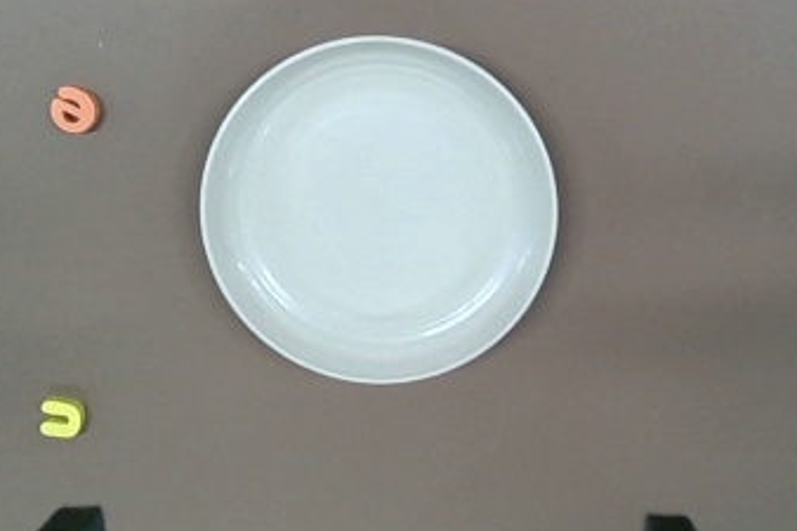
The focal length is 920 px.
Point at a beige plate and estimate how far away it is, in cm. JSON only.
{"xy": [378, 211], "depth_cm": 52.8}
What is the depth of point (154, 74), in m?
0.52
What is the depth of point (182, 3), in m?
0.51
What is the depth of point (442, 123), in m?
0.52
